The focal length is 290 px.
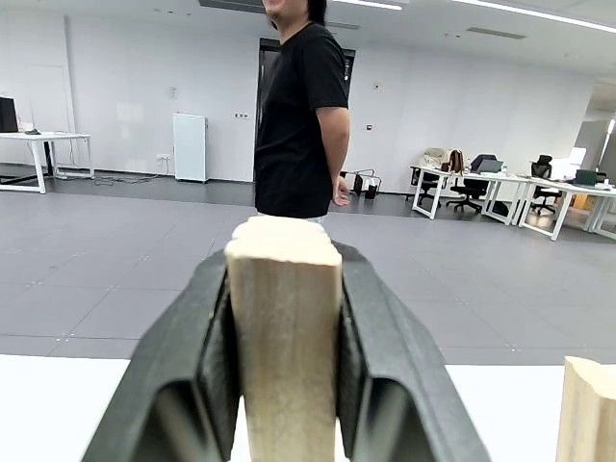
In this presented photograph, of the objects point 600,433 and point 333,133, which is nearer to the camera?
point 600,433

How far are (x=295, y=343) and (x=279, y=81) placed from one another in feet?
3.499

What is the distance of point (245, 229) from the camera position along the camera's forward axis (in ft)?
0.238

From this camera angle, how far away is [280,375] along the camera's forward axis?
6.8cm

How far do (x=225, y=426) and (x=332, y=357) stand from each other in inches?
1.07

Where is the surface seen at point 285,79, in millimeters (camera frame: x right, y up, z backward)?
(-62, 534, -962)

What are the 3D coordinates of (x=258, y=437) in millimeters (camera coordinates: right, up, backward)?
(-12, -50, -74)

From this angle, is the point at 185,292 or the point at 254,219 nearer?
the point at 185,292

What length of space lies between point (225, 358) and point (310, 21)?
1226 mm

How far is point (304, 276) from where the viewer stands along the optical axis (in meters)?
0.061

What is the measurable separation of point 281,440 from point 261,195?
104.2 centimetres

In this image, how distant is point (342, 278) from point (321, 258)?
0.011m

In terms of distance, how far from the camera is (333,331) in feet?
0.210

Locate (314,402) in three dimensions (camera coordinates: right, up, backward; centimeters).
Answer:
(0.2, -3.9, -7.0)

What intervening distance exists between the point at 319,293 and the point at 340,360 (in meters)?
0.017

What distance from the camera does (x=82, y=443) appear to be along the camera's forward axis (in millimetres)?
305

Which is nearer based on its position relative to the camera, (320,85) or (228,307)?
(228,307)

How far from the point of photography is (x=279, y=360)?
0.066 metres

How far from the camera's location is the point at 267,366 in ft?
0.220

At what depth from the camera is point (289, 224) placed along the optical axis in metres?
0.081

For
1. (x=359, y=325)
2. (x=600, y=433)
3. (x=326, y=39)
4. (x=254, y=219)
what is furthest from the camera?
(x=326, y=39)

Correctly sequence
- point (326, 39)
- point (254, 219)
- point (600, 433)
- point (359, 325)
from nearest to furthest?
point (359, 325)
point (254, 219)
point (600, 433)
point (326, 39)

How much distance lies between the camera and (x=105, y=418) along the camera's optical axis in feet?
0.158
